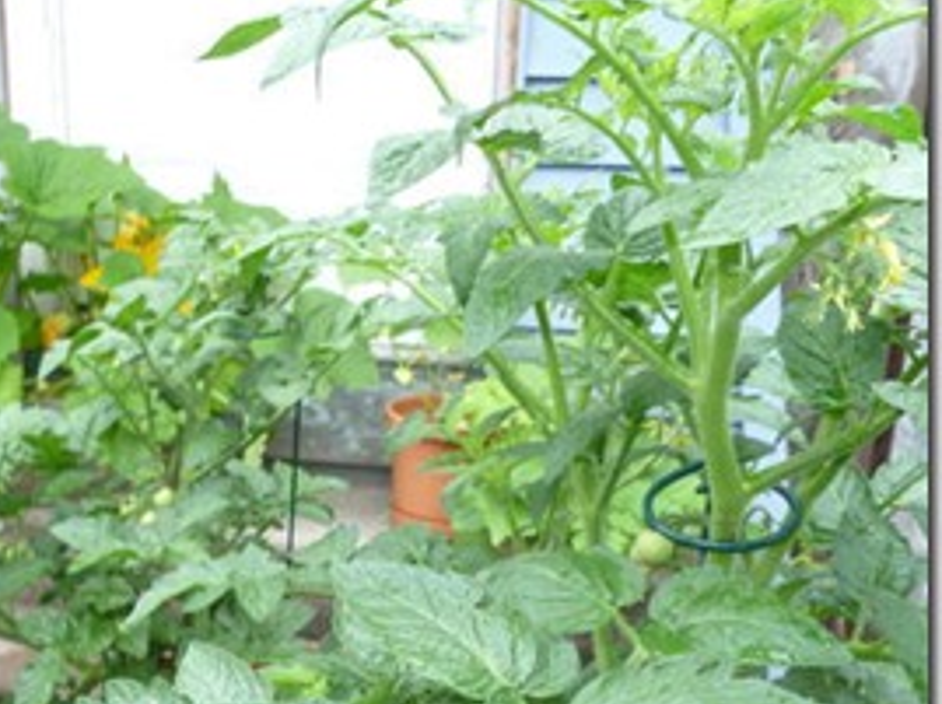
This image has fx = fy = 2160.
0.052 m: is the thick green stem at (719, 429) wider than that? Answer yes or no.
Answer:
no
